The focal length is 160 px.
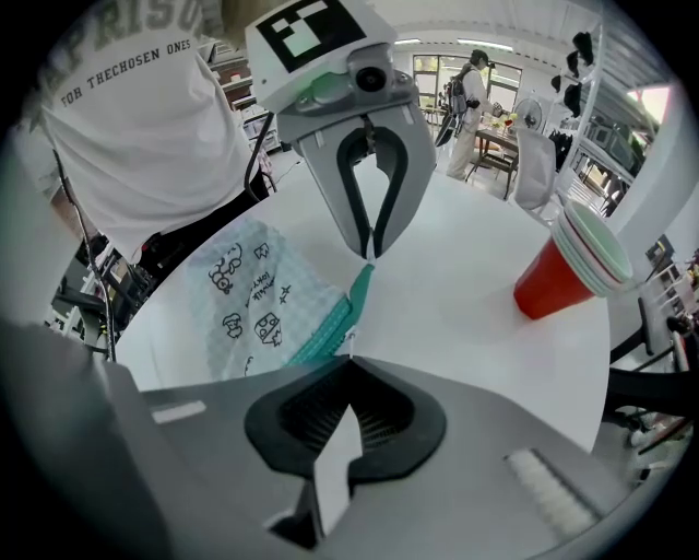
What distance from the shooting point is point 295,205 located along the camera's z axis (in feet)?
0.819

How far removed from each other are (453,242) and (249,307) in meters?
0.229

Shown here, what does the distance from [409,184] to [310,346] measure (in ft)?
0.439

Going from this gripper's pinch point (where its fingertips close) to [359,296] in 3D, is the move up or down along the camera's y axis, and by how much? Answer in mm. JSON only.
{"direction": "up", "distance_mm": 37}

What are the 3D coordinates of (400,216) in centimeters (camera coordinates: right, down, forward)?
(3.2, -4.2, 10.9)

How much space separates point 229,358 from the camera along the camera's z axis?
0.387 ft

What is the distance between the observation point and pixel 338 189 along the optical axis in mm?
107

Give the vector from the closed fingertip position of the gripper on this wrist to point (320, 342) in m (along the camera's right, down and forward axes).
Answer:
(-0.018, -0.003, 0.008)

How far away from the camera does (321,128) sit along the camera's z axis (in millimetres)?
92

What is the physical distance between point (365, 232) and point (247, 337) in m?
0.136

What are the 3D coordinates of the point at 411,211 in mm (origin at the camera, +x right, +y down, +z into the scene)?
(40, -45, 107)

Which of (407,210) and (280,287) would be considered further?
(280,287)

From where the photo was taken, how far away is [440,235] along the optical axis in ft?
0.602

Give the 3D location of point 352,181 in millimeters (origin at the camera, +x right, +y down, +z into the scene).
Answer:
(-1, -66, 105)

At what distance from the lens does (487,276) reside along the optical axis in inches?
5.79

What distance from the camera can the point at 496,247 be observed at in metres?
0.166

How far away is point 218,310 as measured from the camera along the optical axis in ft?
0.405

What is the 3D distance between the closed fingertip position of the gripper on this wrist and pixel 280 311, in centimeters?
6.4

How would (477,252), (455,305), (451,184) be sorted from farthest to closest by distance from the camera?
(451,184) > (477,252) > (455,305)

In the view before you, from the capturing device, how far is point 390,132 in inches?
3.52

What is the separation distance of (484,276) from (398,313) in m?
0.105

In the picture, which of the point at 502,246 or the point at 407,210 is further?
the point at 502,246

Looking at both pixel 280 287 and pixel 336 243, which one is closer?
pixel 280 287

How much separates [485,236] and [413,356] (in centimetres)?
17.7

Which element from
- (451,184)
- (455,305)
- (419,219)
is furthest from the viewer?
(451,184)

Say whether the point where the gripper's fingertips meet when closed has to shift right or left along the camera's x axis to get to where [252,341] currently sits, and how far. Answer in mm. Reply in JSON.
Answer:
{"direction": "left", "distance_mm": 81}

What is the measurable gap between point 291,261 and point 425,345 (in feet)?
0.462
